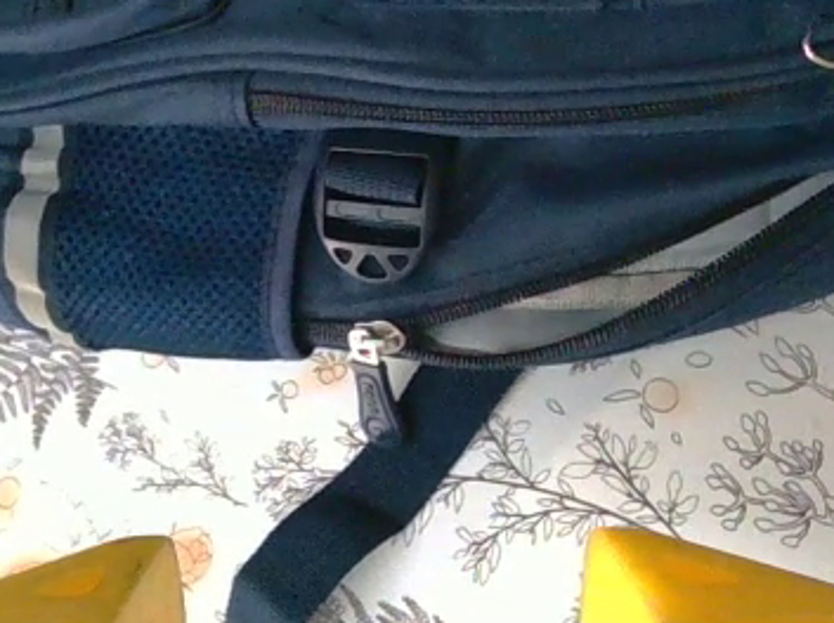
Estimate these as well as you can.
Using screen coordinates where y increases downward, is the dy needed to move a cursor from the side buckle at (367, 220) to the black strap at (341, 567) positive or negative?
Positive.
Scanning the photo from top to bottom, do you reach the black strap at (341, 567) before the side buckle at (367, 220)?
No.
